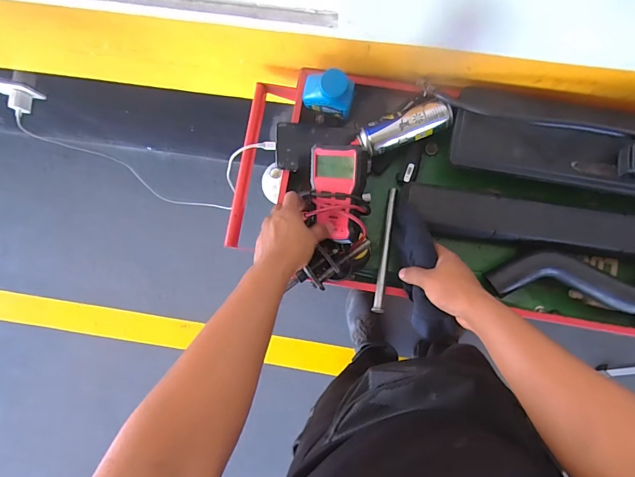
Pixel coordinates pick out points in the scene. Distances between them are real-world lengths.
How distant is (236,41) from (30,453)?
177.2 cm

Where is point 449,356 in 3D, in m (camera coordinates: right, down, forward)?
(0.287, 0.254, 0.780)

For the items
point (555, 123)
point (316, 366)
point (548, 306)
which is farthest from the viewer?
point (316, 366)

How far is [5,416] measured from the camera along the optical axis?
4.706 feet

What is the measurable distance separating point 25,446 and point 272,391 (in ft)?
3.47

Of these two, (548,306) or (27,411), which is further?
(27,411)

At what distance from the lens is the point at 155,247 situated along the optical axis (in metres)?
1.40

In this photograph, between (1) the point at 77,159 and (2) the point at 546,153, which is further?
(1) the point at 77,159

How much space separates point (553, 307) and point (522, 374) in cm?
29.2

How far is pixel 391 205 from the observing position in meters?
0.62

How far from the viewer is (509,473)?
0.29 meters

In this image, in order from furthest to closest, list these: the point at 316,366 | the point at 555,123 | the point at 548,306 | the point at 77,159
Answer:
the point at 77,159 → the point at 316,366 → the point at 548,306 → the point at 555,123

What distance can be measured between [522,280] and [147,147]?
1301 millimetres

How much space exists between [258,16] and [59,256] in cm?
134.6

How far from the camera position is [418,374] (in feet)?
1.54

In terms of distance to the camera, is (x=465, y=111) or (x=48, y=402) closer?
(x=465, y=111)

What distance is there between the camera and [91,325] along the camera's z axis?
1441 mm

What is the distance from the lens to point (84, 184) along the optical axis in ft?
4.66

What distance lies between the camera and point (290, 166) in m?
0.60

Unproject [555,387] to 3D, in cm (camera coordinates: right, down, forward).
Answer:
(22.3, 14.0, 33.3)

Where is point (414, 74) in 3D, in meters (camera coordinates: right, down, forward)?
(0.155, -0.259, 0.578)

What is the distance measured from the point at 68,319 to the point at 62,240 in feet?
0.97

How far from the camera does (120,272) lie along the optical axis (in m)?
1.44
